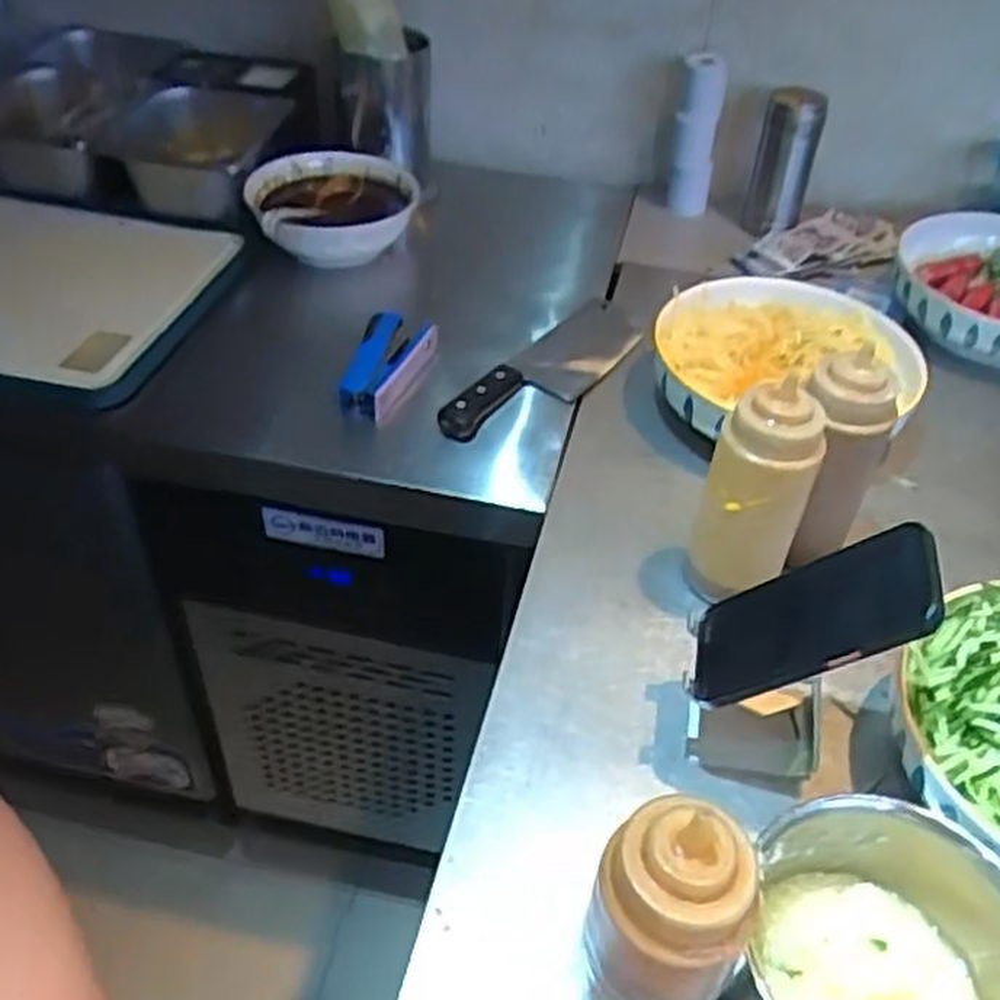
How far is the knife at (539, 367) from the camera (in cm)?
88.2
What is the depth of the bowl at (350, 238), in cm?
102.7
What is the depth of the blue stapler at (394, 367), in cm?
85.2
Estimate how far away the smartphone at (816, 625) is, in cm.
53.9
